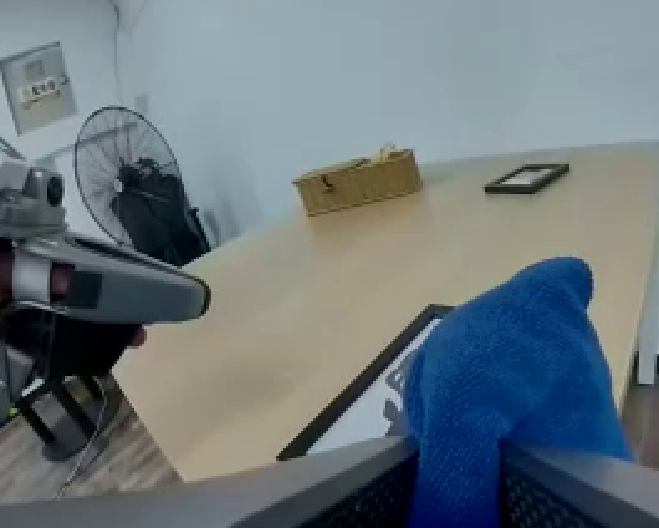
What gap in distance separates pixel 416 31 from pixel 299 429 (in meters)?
1.09

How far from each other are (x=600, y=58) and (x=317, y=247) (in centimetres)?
76.9

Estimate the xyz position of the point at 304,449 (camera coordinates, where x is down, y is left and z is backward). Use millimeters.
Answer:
(133, 23, -267)

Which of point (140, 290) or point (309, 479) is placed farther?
point (140, 290)

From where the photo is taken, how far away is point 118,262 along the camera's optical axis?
213mm

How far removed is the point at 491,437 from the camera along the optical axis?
8.6 centimetres

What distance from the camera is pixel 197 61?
2.03 m

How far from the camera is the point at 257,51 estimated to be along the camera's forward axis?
1588 millimetres

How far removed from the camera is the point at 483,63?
87.1 cm

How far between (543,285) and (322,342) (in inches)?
12.84

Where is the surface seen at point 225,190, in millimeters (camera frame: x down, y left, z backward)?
(-441, 648, -2383)

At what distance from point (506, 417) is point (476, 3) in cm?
106.7

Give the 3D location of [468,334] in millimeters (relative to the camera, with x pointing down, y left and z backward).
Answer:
(21, -39, -101)

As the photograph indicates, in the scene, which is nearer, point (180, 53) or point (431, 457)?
point (431, 457)

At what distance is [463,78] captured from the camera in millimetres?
936

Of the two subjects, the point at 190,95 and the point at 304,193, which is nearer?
the point at 304,193

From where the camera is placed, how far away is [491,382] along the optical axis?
0.301 feet

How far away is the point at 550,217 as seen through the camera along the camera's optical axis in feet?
1.55

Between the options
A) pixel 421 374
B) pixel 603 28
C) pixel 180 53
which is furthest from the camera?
pixel 180 53

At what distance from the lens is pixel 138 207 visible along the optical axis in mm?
2745

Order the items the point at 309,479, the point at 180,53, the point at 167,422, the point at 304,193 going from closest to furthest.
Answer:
the point at 309,479
the point at 167,422
the point at 304,193
the point at 180,53

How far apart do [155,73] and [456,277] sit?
114.09 inches

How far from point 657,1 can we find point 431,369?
3.107 ft
